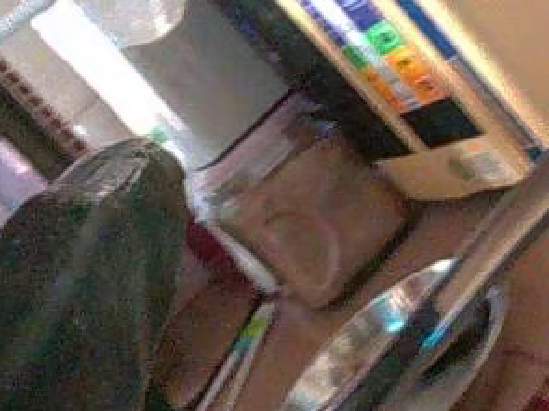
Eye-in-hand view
Query: So how far away from us is the spot at (495, 372) in this picture?
a) 107.9 cm b) 34.8 cm c) 61.2 cm
Result: b)
Query: Could you estimate how much farther the spot at (321, 79) is from the camera than the spot at (376, 318)?
a) 8.6 cm b) 13.0 cm c) 3.7 cm d) 5.6 cm
Result: a)
Query: Tell me which of the spot at (101, 229) and the spot at (438, 106) sits nearer to the lens.
a) the spot at (101, 229) b) the spot at (438, 106)
Result: a)
Query: what is distance of the spot at (410, 136) to the camera
a) 84.4 cm b) 50.3 cm
Result: b)
